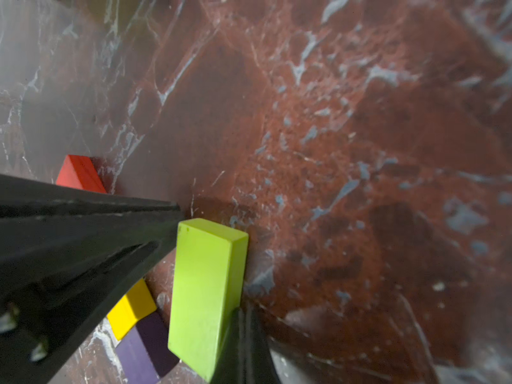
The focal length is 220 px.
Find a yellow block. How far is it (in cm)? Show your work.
Pixel: (136, 306)
Endpoints: (111, 326), (150, 293)
Size in pixels = √((150 − 111)² + (326 − 293)²) = 51 px
True size ≈ 3.1 cm
Distance from the camera = focal length × true size / size in pixels = 220 × 3.1 / 51 = 13.4 cm
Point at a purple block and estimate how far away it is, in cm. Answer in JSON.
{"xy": [146, 357], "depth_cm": 11.6}
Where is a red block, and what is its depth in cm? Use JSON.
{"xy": [78, 176], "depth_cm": 14.8}
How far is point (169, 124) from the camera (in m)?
0.120
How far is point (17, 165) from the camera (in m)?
0.255
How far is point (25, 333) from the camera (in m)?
0.069
